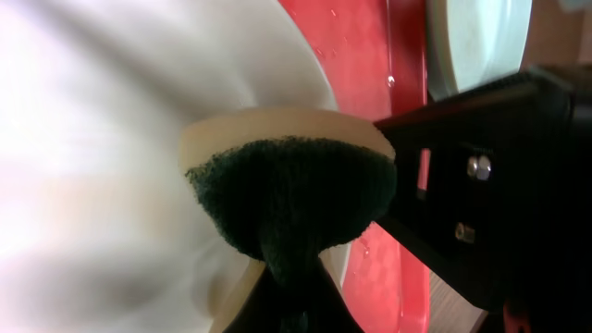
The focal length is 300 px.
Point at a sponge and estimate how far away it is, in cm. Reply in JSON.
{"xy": [289, 167], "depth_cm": 7.7}
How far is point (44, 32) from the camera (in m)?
0.073
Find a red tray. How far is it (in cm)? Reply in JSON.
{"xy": [364, 33], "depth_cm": 15.2}
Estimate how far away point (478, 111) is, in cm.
7.5
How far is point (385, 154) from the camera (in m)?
0.095
